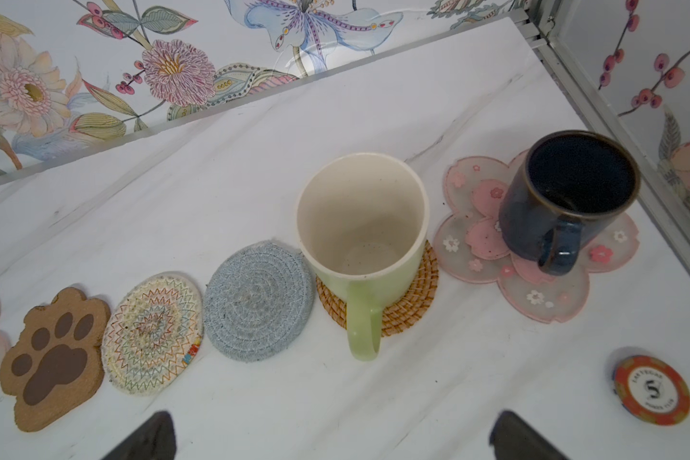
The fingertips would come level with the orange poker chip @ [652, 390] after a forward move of 8 cm.
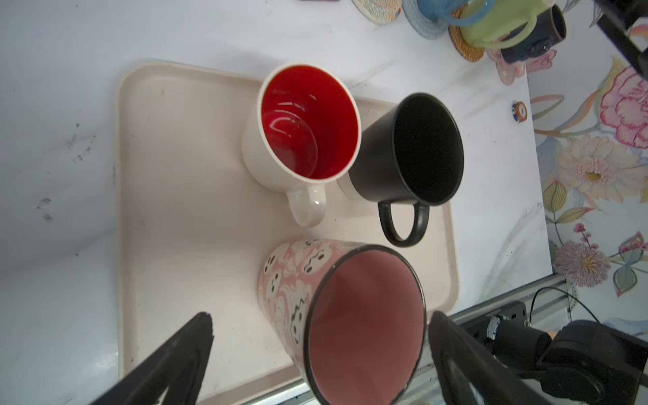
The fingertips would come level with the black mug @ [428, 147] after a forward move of 16 cm.
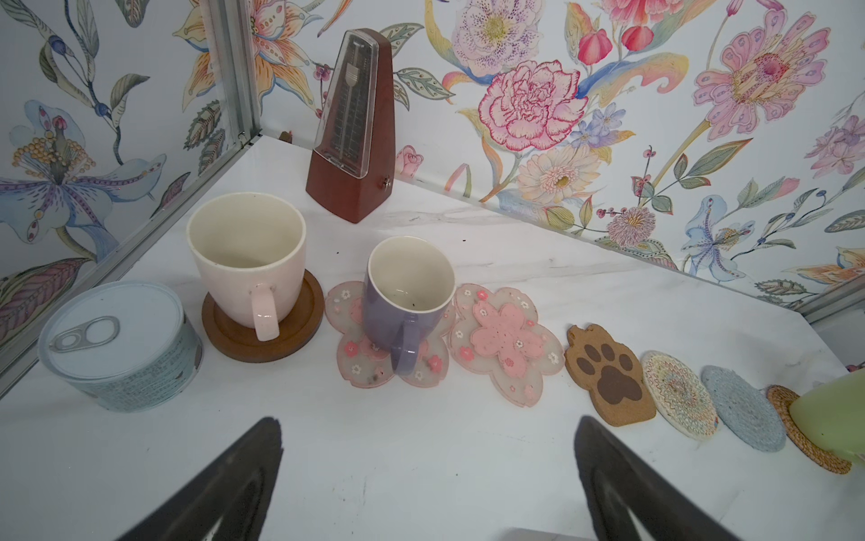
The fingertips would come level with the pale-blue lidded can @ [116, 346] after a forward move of 10 cm.
